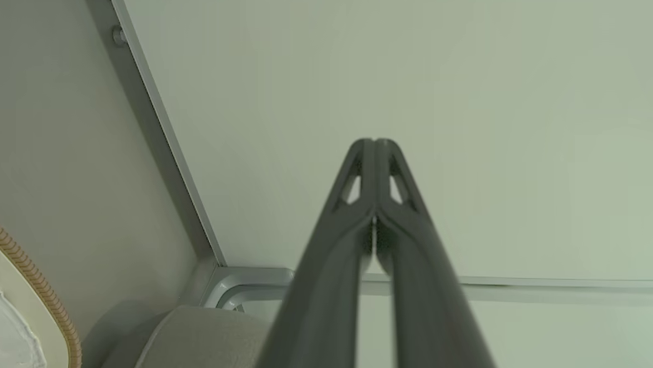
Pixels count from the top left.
> i need the depth for the spot at pixel column 181, row 163
(a) 522 millimetres
(b) 344 millimetres
(c) 793 millimetres
c
> I'd like the distance from the camera to the spot at pixel column 520, row 349.
(a) 502 millimetres
(b) 1966 millimetres
(c) 254 millimetres
(d) 993 millimetres
d
> What is the distance between the camera and the spot at pixel column 328, row 47?
(a) 303 millimetres
(b) 593 millimetres
(c) 79 millimetres
(d) 155 millimetres
b
> Which one's nearer, the spot at pixel column 209, row 175 or the spot at pixel column 294, row 70?
(a) the spot at pixel column 294, row 70
(b) the spot at pixel column 209, row 175
a
> how much farther is the spot at pixel column 577, row 237 compared to the spot at pixel column 598, row 99
(a) 101 millimetres
(b) 191 millimetres
b
> What is the direct line distance between the spot at pixel column 328, row 47 and the spot at pixel column 577, row 237?
(a) 299 millimetres
(b) 149 millimetres
(c) 597 millimetres
c
